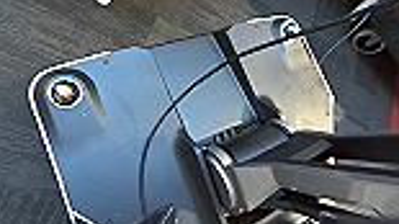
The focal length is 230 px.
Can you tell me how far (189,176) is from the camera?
1.435 feet

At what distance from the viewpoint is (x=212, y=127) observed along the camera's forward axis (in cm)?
51.1

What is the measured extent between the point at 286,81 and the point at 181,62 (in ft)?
0.881

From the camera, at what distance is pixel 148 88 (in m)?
0.461

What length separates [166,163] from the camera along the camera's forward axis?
17.04 inches

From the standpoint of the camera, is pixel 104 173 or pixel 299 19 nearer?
pixel 104 173

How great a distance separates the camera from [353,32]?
3.498 ft

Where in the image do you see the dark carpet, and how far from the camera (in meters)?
(42, 32), 0.629 meters

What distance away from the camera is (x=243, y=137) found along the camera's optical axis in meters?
0.432

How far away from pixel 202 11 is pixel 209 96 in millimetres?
419

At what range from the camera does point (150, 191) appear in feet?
1.361

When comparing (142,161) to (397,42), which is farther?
(397,42)

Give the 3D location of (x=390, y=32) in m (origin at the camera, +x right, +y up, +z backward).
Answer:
(0.767, 0.321, -0.921)

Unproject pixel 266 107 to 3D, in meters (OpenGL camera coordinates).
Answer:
(0.157, 0.012, -0.538)

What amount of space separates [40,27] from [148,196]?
551mm

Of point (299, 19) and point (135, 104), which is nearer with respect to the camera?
point (135, 104)

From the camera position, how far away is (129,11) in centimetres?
72.1

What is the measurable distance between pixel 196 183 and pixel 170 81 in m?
0.232
